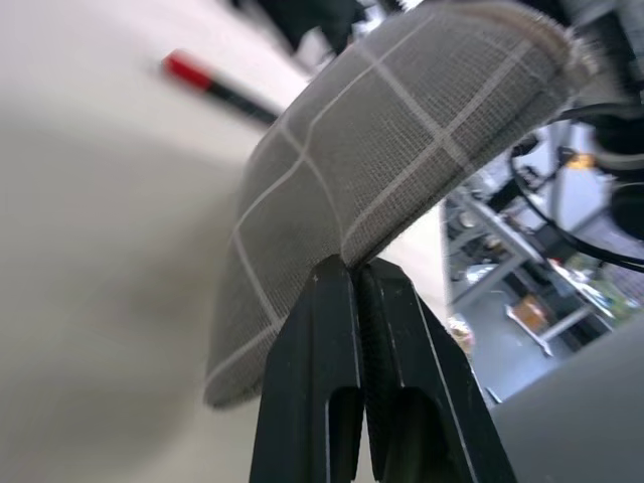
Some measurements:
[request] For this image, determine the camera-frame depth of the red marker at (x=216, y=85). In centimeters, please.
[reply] about 29.2 cm
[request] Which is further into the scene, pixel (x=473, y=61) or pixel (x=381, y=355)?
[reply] pixel (x=473, y=61)
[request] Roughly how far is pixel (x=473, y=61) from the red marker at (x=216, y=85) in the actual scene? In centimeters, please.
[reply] about 24.5 cm
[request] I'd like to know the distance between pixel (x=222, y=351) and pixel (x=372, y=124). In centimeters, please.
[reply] about 7.9 cm
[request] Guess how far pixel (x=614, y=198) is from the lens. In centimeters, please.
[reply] about 29.5 cm
